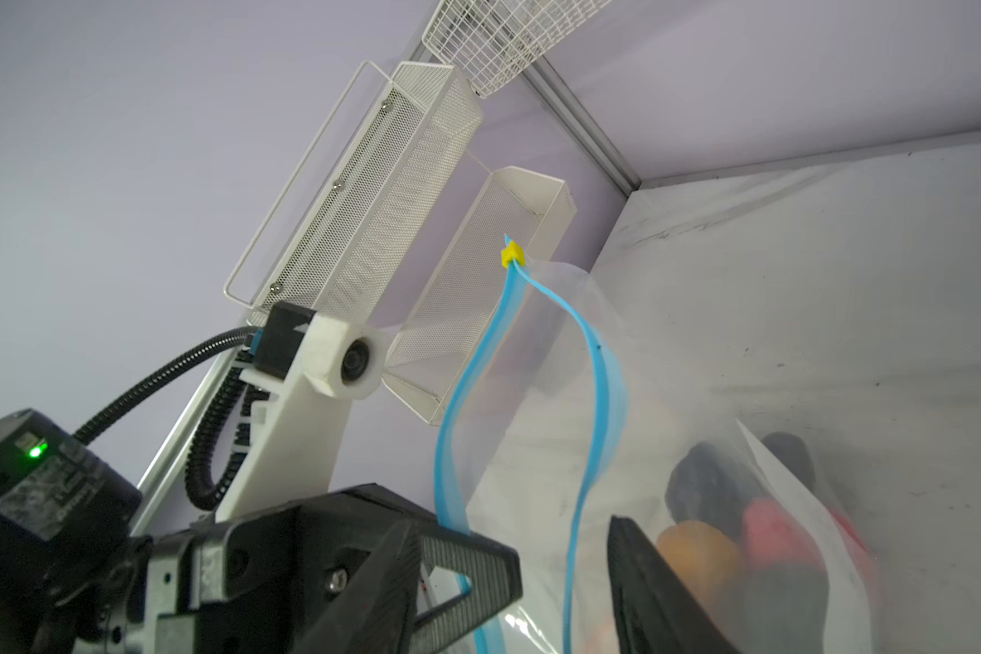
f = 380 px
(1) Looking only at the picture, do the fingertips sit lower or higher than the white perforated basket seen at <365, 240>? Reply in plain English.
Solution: In the picture, the fingertips appear lower than the white perforated basket seen at <365, 240>.
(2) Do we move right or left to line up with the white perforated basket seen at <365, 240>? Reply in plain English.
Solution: Left for the white perforated basket seen at <365, 240>.
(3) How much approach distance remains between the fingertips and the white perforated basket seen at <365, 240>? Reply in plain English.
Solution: Around 31.6 centimeters forward.
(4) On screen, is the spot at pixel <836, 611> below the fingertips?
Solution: Yes.
